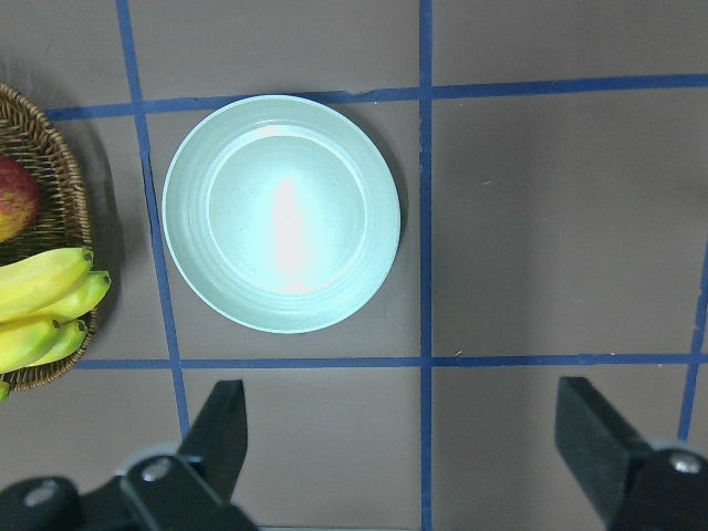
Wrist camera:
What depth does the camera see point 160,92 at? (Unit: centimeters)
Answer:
42.7cm.
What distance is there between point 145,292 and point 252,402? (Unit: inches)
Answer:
5.7in.
